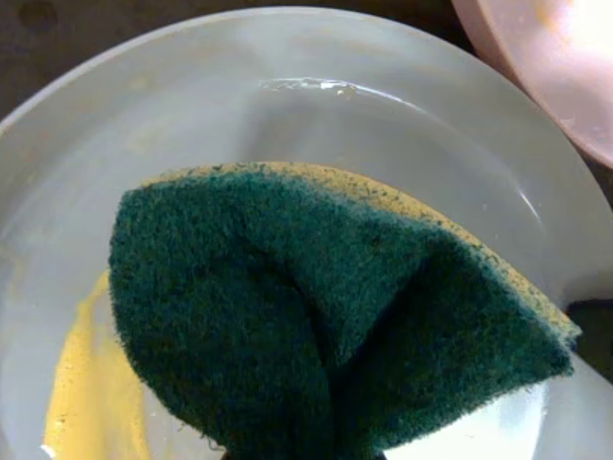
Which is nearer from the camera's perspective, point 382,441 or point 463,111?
point 382,441

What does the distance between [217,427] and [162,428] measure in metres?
0.060

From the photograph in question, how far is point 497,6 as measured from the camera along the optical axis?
15.1 centimetres

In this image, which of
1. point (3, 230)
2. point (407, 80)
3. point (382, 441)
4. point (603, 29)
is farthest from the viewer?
point (603, 29)

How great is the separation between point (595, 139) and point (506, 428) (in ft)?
0.321

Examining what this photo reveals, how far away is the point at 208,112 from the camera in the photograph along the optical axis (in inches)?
4.87

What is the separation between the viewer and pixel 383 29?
0.398ft

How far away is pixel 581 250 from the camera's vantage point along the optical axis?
14.9 cm

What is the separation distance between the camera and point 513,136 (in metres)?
0.140

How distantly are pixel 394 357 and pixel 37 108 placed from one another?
0.092 meters

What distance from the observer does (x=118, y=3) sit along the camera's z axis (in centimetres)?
11.8

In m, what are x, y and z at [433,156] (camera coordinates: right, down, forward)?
(0.037, -0.021, 0.143)

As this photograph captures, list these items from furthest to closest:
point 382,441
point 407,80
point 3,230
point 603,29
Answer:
point 603,29
point 407,80
point 3,230
point 382,441

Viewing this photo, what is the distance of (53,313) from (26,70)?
0.182 ft

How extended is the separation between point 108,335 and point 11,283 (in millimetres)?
24

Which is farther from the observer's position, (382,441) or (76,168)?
(76,168)

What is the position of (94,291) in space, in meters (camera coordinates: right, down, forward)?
(-0.049, 0.014, 0.114)

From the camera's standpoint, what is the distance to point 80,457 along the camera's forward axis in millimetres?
111

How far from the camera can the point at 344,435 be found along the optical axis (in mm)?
63

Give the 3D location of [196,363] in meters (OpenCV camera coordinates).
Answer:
(-0.014, 0.017, 0.063)

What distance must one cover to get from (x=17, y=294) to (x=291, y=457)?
0.077 m

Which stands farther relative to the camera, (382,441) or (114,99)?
(114,99)

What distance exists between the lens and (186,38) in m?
0.113
